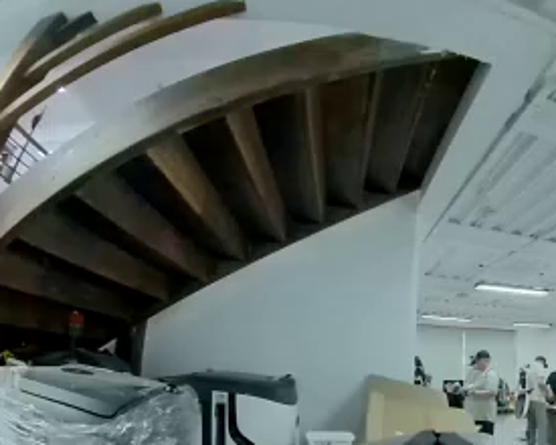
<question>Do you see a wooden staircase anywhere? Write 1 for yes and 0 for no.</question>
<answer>1</answer>
